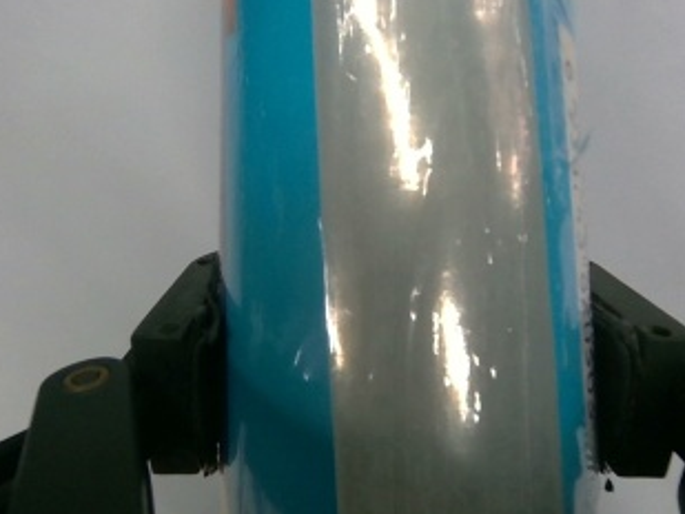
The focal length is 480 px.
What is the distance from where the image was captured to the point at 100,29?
180 mm

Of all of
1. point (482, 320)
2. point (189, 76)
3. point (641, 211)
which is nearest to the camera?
point (482, 320)

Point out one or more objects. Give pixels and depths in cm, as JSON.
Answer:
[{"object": "canister", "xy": [400, 255], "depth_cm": 6.1}]

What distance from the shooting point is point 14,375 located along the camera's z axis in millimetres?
167

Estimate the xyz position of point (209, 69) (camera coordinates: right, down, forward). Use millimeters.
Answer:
(-48, -68, 173)

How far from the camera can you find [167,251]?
166 millimetres

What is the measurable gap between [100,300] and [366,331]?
0.449 feet

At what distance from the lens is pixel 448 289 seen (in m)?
0.06

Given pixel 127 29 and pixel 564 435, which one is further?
pixel 127 29

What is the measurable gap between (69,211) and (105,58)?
59 millimetres

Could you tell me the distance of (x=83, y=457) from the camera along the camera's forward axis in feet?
0.17

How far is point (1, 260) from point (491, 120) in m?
0.18

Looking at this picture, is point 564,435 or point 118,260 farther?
point 118,260

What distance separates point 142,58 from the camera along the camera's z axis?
17.7 cm

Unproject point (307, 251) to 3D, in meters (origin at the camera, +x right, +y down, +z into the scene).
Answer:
(-0.005, -0.001, 0.062)

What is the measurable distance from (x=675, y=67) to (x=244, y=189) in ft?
0.53

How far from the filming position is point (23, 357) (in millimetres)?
167

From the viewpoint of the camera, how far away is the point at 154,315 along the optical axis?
0.07m
